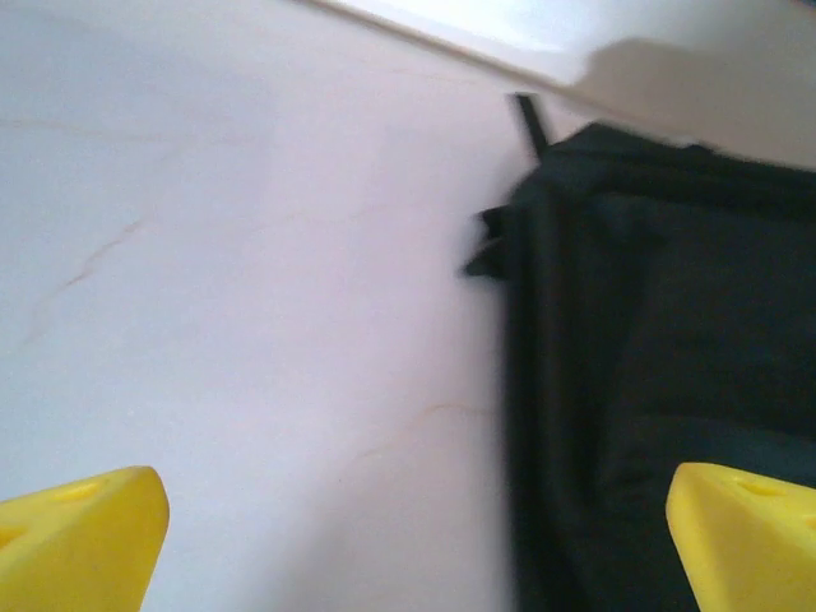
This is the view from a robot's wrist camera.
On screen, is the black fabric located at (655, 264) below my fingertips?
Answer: no
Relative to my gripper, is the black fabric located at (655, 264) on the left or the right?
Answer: right
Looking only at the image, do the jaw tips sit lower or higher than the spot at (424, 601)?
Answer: higher
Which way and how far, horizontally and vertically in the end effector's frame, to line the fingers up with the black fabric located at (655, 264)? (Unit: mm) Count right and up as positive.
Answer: 138, -36
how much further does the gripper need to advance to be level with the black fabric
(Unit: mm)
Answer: 199
